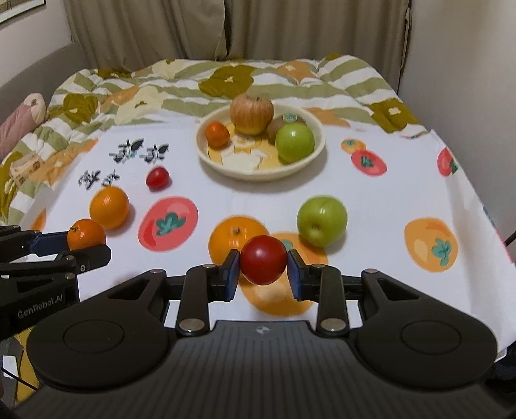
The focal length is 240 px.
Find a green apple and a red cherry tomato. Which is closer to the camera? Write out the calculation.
Green apple: pixel (323, 216), depth ≈ 22.8 cm
Red cherry tomato: pixel (264, 255), depth ≈ 13.2 cm
Depths: 13.2 < 22.8
Closer: red cherry tomato
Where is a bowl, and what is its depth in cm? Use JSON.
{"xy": [250, 159], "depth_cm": 34.6}
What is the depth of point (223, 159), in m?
0.347
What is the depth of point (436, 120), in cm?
86.1
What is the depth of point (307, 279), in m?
0.098
